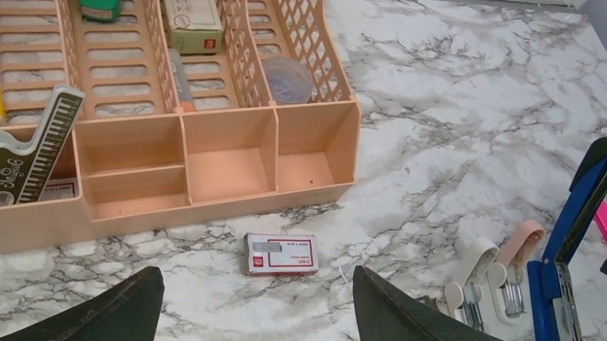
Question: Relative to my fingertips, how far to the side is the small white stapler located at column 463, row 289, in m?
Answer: Close to 0.197 metres to the right.

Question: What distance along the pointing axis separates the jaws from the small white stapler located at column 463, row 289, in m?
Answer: Estimated 0.124 metres.

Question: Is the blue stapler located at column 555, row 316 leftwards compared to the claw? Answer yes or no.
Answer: no

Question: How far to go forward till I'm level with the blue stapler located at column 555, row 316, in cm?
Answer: 11.5 centimetres forward.

